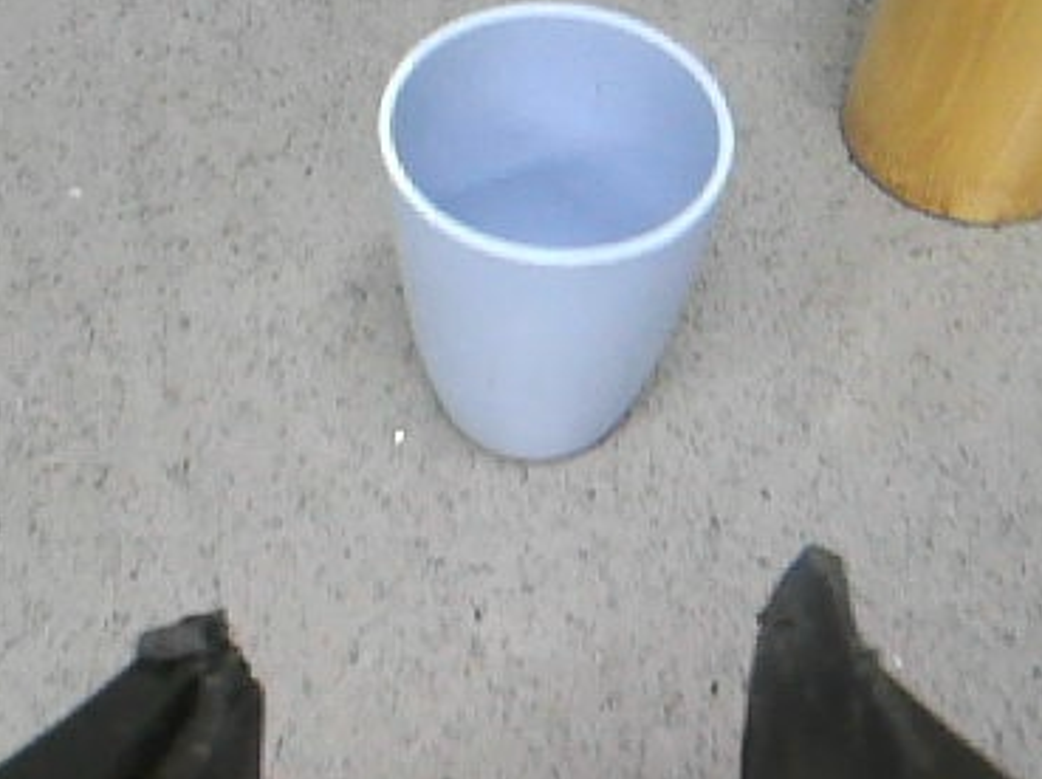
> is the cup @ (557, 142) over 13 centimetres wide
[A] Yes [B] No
[B] No
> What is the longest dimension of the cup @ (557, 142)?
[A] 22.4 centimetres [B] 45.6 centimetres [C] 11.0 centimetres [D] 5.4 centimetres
[C] 11.0 centimetres
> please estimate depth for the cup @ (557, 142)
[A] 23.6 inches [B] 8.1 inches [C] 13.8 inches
[C] 13.8 inches
